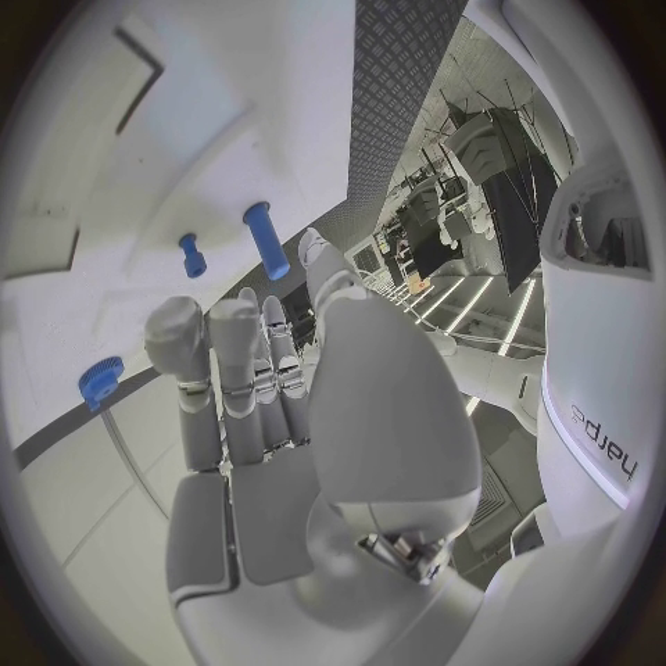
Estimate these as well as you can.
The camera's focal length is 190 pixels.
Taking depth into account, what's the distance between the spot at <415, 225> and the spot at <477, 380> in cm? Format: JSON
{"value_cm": 254.4}
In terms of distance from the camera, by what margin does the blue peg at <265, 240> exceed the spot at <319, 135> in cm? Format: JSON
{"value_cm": 2.9}
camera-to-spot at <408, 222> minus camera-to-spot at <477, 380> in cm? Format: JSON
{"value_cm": 202.3}
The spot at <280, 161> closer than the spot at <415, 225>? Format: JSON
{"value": true}
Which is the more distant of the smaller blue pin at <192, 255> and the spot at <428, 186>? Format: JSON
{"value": "spot at <428, 186>"}
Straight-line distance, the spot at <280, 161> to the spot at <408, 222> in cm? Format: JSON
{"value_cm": 280.5}
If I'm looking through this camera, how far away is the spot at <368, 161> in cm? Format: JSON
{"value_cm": 14.9}
